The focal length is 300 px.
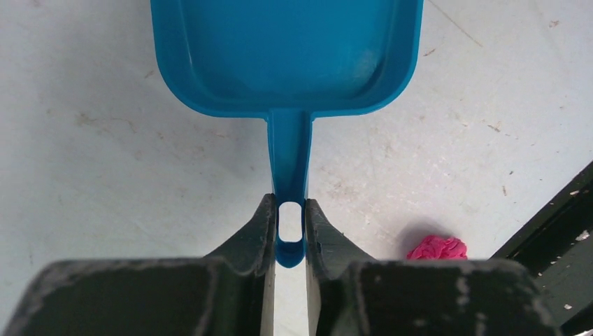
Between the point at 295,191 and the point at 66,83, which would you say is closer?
the point at 295,191

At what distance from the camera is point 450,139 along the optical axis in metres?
0.18

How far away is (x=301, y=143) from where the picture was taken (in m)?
0.14

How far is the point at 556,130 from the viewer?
0.17 metres

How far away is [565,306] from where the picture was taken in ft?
0.64

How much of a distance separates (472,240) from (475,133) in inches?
2.72

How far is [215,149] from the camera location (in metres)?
0.19

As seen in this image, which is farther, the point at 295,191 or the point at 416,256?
the point at 416,256

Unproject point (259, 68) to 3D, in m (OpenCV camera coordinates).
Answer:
(-0.020, -0.052, 0.157)

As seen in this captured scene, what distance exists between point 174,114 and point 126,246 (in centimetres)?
10.5

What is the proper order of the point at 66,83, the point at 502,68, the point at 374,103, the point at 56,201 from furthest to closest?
the point at 56,201
the point at 66,83
the point at 502,68
the point at 374,103

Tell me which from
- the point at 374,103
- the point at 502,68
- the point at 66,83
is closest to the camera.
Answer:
the point at 374,103

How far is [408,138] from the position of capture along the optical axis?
178 millimetres

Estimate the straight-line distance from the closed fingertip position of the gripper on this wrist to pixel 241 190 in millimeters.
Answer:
59

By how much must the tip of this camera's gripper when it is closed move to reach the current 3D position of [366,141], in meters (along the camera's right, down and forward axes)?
(0.042, -0.035, 0.032)

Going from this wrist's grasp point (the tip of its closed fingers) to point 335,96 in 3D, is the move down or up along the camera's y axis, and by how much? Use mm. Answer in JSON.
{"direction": "up", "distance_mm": 56}

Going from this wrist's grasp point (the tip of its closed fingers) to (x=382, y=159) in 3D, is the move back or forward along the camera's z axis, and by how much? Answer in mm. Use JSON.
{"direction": "forward", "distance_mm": 34}

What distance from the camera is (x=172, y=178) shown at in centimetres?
19.9

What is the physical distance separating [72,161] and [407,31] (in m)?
0.22

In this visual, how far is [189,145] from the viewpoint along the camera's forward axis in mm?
192

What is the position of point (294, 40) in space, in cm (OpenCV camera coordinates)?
(-0.2, -6.6, 15.4)

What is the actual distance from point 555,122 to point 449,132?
5.8 cm

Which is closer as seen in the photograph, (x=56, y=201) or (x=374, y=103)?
(x=374, y=103)

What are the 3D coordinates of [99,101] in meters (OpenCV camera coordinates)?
(-0.126, -0.043, 0.189)

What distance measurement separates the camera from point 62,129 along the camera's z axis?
0.20 metres

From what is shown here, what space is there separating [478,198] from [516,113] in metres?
0.05

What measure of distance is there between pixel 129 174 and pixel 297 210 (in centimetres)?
11.6
